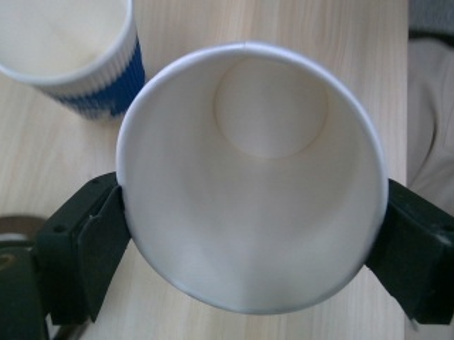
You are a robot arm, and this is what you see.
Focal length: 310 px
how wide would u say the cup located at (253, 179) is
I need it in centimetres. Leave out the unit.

6.9

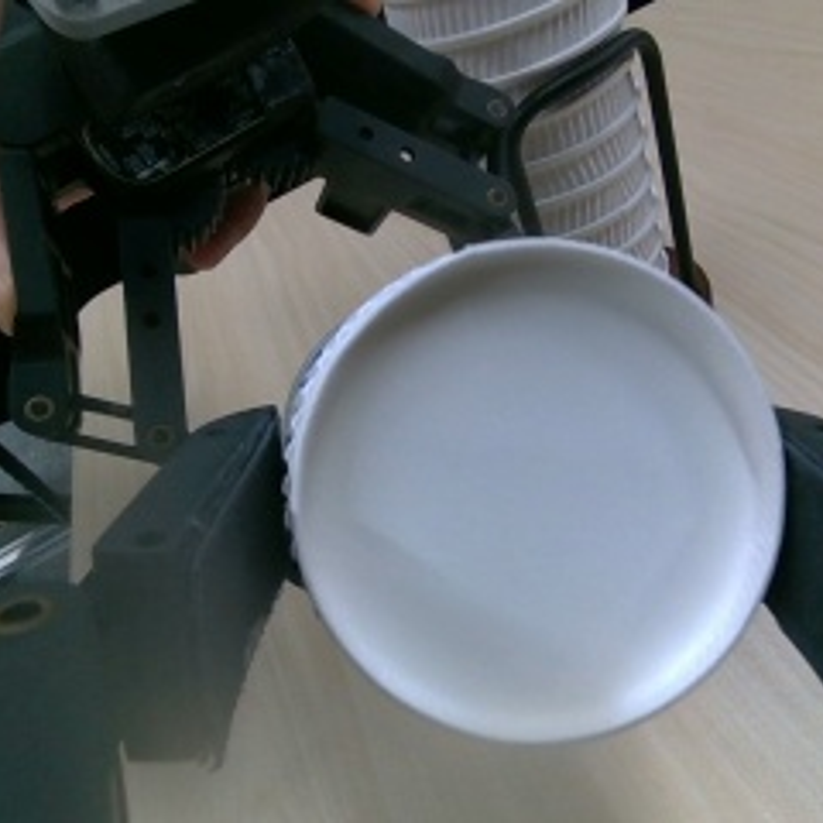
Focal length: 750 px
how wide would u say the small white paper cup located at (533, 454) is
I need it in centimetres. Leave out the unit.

5.5

